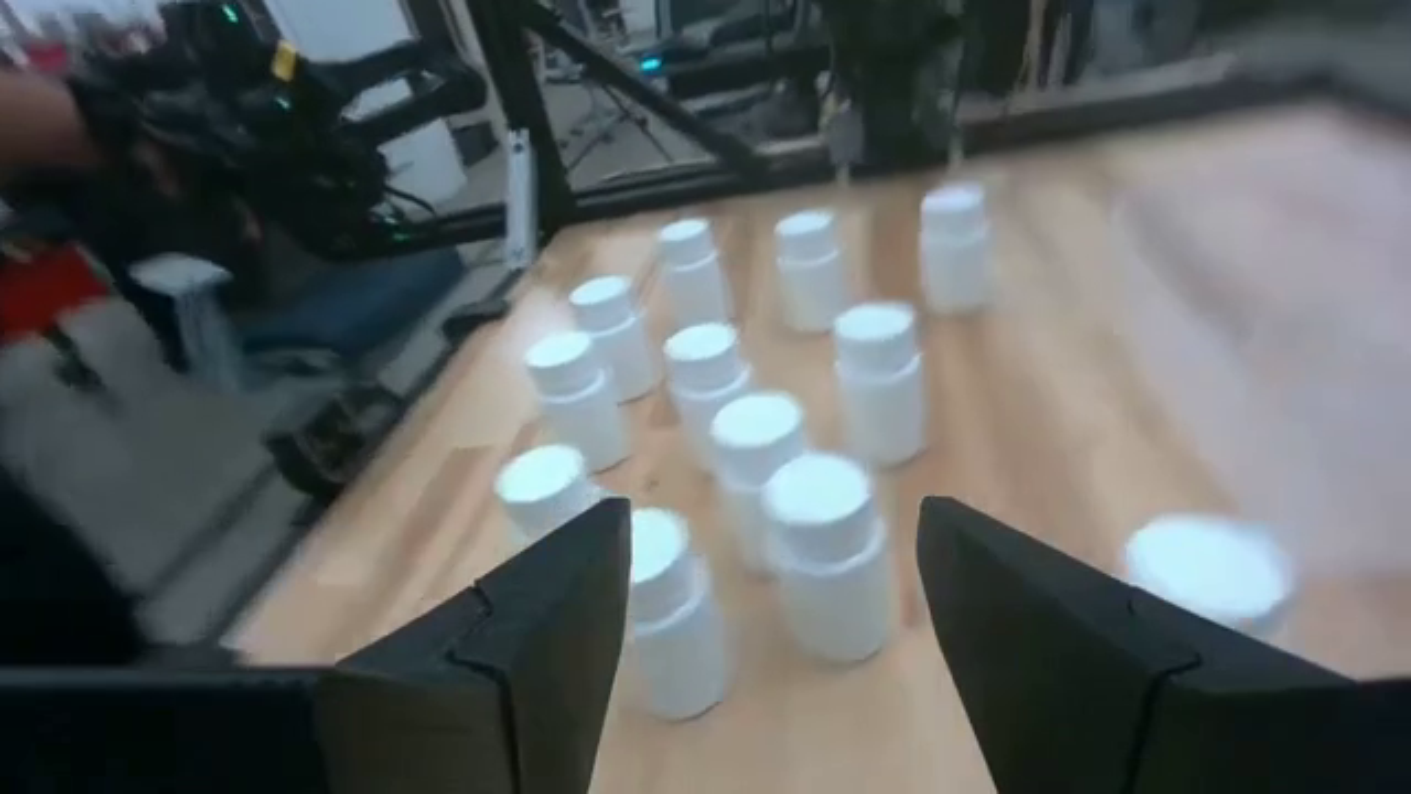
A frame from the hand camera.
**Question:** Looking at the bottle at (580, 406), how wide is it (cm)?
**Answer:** 3.7 centimeters

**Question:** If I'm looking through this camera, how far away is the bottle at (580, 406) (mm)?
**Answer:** 372 millimeters

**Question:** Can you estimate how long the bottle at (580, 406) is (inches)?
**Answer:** 3.0 inches

